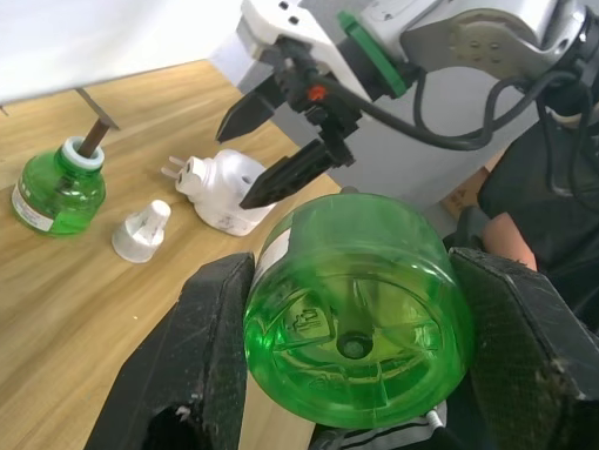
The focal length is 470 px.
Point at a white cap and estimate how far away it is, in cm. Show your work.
Pixel: (143, 230)
Endpoints: (121, 258), (167, 204)
Apparent span = √((167 − 121)² + (258 − 204)²) = 71 px
True span ≈ 4.2 cm
Depth = focal length × true span ÷ apparent span = 470 × 4.2 ÷ 71 = 27.8 cm
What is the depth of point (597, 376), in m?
0.06
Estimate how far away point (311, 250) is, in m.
0.08
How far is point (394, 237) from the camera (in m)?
0.09
